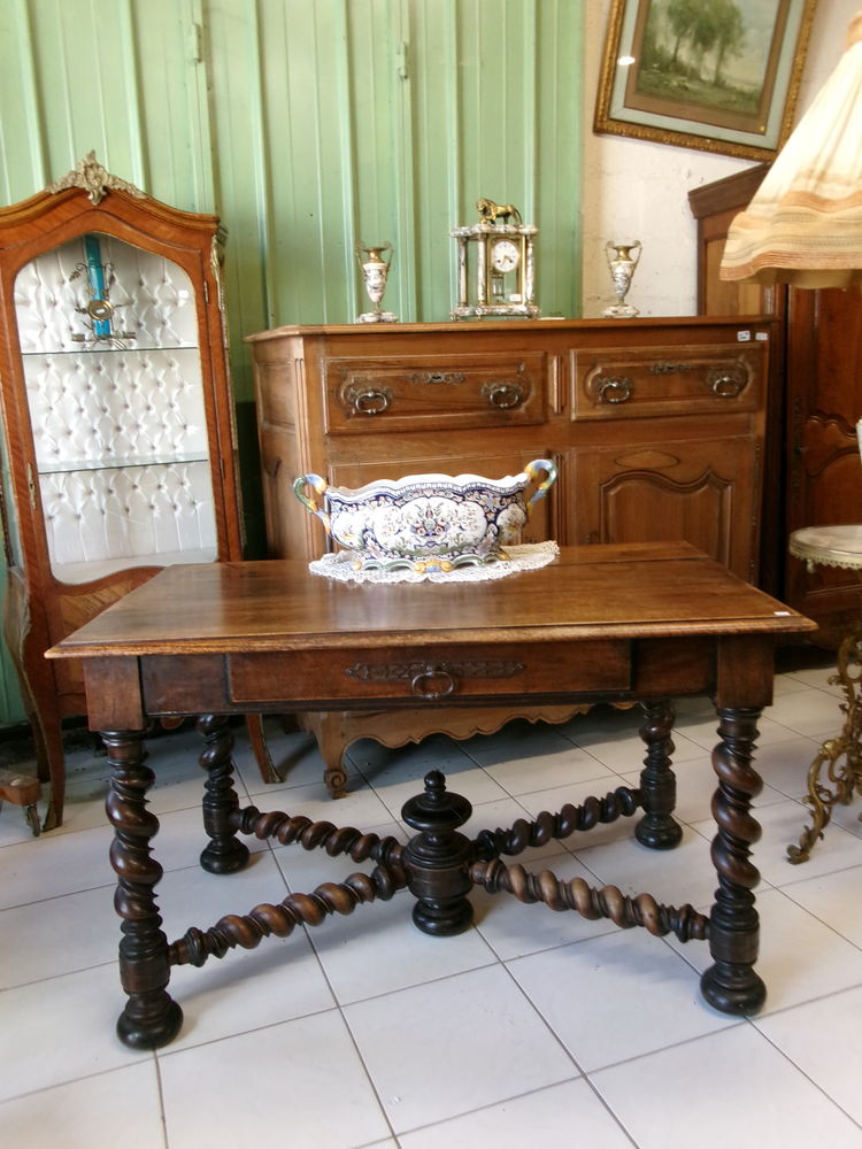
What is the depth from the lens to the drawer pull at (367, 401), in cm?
242.3
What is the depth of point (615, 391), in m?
2.618
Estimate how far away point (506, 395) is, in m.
2.517
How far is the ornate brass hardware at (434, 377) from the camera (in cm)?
246.6
